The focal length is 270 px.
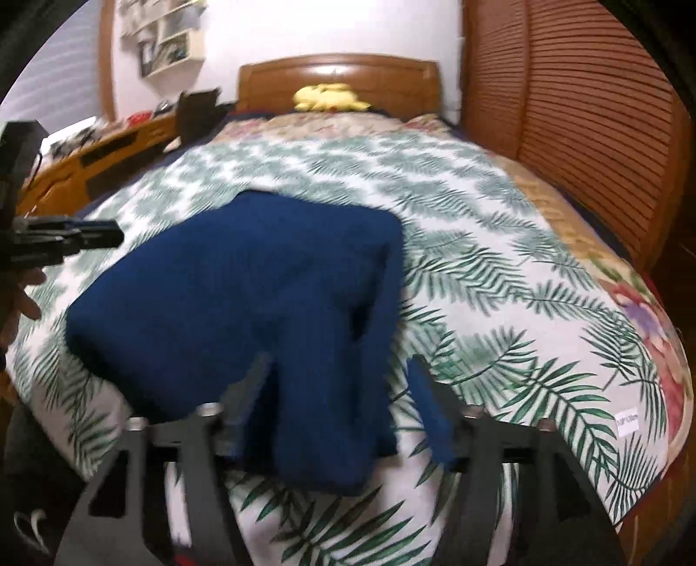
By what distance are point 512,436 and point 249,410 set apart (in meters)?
0.084

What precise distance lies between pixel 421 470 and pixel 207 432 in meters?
0.115

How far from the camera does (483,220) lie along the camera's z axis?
15.15 inches

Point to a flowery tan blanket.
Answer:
(640, 305)

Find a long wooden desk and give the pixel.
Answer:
(83, 161)

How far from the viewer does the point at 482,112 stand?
101.3 cm

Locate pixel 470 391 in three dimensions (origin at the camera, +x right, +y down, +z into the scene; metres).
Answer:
(0.092, 0.073, 0.164)

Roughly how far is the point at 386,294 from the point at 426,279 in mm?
90

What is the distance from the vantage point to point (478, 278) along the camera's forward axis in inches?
11.02

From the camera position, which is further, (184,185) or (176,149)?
(176,149)

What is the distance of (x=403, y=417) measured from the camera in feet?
0.490

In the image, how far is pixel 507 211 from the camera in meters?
0.386

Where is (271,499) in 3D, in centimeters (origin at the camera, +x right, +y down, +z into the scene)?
(-3.8, 11.6, 11.0)

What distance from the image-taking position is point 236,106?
1548 millimetres

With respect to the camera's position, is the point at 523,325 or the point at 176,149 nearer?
the point at 523,325

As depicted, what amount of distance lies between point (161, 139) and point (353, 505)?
6.960 ft

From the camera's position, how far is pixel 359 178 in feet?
1.778

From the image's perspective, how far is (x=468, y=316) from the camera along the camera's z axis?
0.232 meters

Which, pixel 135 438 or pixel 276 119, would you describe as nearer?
pixel 135 438
